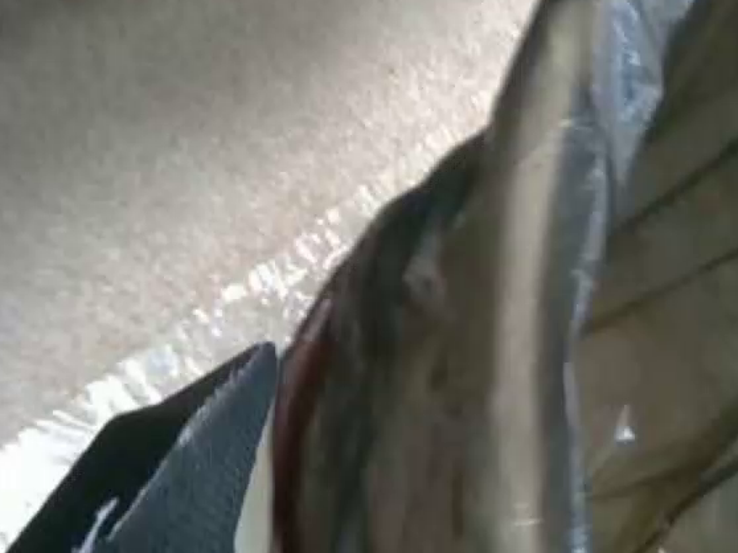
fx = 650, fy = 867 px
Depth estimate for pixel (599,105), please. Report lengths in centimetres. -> 10.3 centimetres.
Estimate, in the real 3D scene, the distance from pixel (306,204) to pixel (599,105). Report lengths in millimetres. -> 276 millimetres.
